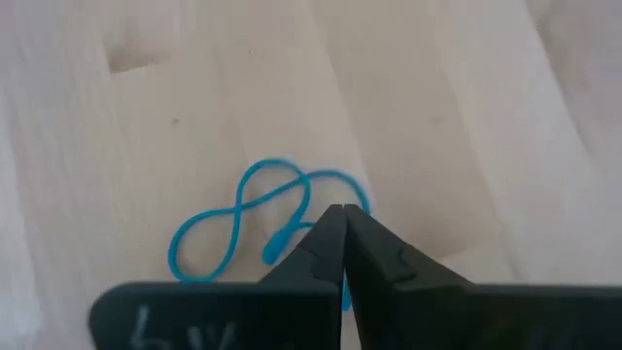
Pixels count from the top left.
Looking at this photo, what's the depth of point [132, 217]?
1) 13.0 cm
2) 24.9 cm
1) 13.0 cm
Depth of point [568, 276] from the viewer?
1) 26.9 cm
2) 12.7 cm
2) 12.7 cm
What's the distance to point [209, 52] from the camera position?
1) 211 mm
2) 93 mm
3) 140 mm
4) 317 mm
3) 140 mm
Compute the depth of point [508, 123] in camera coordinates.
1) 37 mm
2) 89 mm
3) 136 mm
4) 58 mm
3) 136 mm
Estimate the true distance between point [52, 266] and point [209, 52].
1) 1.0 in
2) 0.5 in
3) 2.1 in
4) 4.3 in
4) 4.3 in
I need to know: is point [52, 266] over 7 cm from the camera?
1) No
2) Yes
2) Yes
